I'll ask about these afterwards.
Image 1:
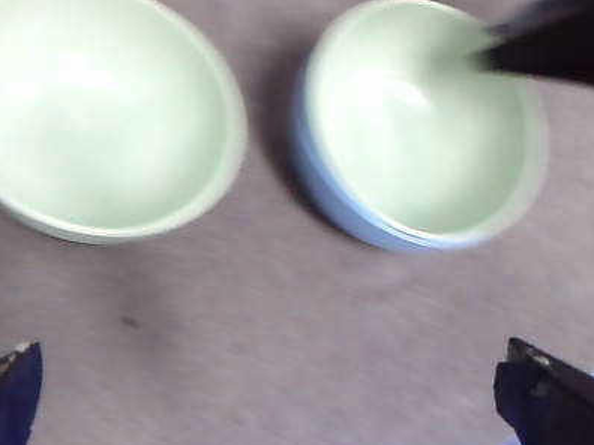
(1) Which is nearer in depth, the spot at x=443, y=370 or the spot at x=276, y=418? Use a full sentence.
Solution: Comparing the spot at x=443, y=370 and the spot at x=276, y=418, the smaller distance from the camera belongs to the spot at x=276, y=418.
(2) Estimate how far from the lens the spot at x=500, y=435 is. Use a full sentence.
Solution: The camera is separated from the spot at x=500, y=435 by 39.6 cm.
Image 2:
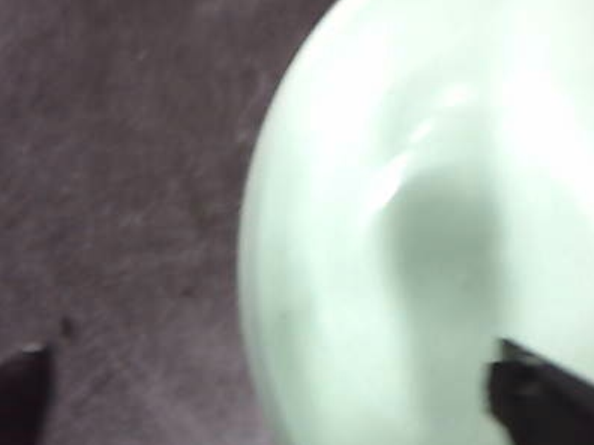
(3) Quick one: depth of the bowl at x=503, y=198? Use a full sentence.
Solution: The depth of the bowl at x=503, y=198 is 18.6 cm.
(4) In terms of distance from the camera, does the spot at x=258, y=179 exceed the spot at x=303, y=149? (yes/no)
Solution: No.
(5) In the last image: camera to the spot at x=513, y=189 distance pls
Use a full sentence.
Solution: Relative to the camera, the spot at x=513, y=189 sits at a depth of 18.6 cm.
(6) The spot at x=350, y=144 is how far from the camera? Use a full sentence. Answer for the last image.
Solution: The spot at x=350, y=144 sits 16.7 cm from the camera.
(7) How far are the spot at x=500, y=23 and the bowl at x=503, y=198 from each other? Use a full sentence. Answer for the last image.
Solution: The estimated distance from the bowl at x=503, y=198 to the spot at x=500, y=23 is 4.8 cm.
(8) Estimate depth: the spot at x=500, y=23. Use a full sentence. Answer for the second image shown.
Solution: The spot at x=500, y=23 lies at roughly 16.1 cm from the camera.
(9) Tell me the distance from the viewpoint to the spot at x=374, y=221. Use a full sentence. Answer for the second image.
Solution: The camera sees the spot at x=374, y=221 at a depth of 17.6 cm.
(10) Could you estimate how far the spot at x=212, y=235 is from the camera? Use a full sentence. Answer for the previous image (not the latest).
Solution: The spot at x=212, y=235 has a depth from the camera of 37.6 cm.
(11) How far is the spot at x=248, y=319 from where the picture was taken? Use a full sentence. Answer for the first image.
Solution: Relative to the camera, the spot at x=248, y=319 sits at a depth of 36.2 cm.
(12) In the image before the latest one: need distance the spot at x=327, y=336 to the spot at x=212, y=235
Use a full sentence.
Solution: The direct distance between the spot at x=327, y=336 and the spot at x=212, y=235 works out to 8.5 cm.
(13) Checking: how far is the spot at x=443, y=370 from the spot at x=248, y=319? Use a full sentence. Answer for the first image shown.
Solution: A string stretched from the spot at x=443, y=370 to the spot at x=248, y=319 would measure 12.2 cm.
